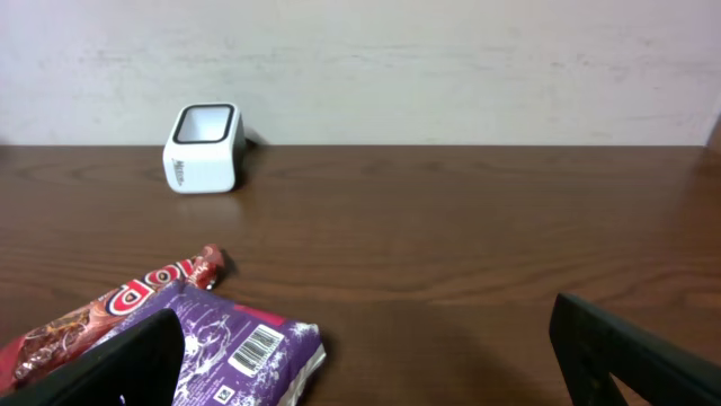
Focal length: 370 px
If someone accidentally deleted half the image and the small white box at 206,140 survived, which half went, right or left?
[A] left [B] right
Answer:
[B]
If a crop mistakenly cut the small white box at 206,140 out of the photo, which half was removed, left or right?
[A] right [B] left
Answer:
[B]
